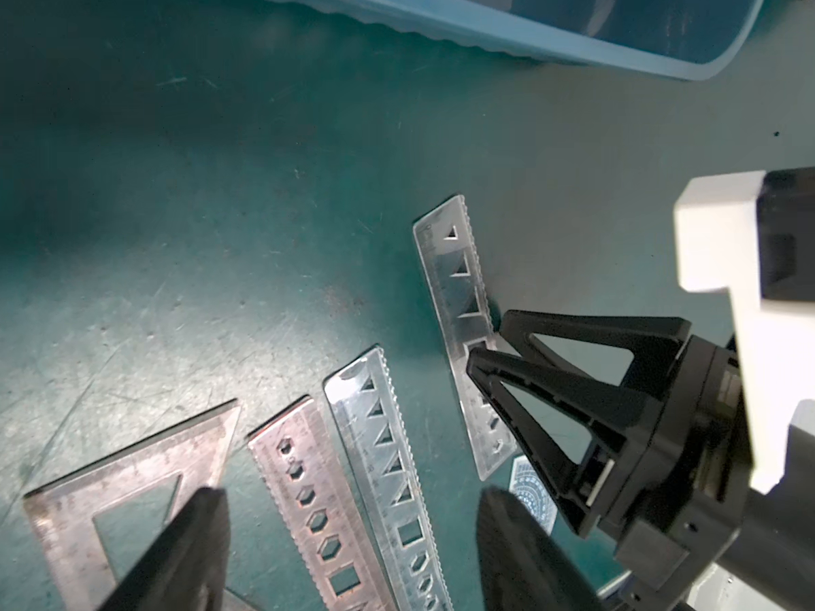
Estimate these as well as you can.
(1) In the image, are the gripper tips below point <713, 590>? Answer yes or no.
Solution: No.
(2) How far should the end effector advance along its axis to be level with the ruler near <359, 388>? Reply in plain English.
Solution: Estimated 9cm.
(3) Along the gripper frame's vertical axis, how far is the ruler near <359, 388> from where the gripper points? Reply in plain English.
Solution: You'd move 5cm down.
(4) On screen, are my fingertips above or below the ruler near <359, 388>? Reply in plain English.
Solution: The fingertips appear below the ruler near <359, 388> in the shot.
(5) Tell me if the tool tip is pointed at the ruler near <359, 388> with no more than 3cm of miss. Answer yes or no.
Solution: No
